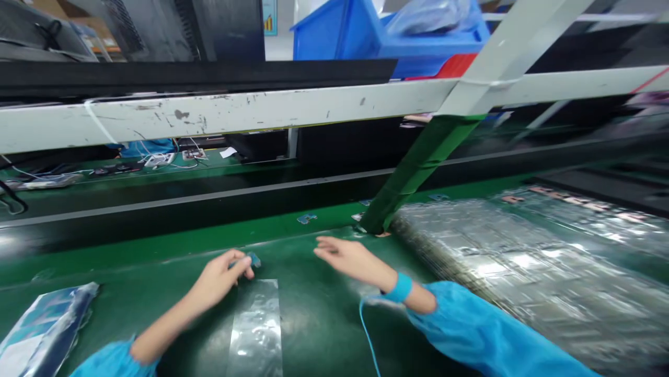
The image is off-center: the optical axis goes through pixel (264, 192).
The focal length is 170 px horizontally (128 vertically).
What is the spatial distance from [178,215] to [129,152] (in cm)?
105.9

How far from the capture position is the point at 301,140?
90.6 cm

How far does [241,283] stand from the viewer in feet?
1.296

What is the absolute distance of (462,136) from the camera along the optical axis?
26.2cm

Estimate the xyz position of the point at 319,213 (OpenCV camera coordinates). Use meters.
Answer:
(0.196, 0.102, 0.597)

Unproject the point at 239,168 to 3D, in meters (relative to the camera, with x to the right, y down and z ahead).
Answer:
(-0.153, -0.182, 0.986)

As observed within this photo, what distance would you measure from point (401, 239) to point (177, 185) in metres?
1.458

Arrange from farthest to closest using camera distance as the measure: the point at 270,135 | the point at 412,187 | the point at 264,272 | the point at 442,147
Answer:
1. the point at 270,135
2. the point at 264,272
3. the point at 412,187
4. the point at 442,147

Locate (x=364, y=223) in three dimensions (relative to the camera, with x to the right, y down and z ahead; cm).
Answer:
(29.4, 12.5, 49.3)

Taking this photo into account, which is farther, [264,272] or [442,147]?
[264,272]

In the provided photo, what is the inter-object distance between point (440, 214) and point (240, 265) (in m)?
0.577

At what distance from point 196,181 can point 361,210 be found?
1125 mm

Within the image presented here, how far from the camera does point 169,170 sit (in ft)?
3.061

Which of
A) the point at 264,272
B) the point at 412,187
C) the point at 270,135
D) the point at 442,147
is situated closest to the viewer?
the point at 442,147

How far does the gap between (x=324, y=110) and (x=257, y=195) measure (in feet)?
2.797

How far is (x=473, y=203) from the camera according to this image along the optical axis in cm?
52.1

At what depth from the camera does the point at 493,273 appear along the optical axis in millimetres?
330

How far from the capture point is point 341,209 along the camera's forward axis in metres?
0.609

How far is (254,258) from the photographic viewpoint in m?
0.337

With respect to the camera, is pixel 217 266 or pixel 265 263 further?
pixel 265 263

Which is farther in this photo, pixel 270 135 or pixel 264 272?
pixel 270 135

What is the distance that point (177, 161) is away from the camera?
40.33 inches

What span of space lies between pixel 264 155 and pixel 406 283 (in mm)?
860
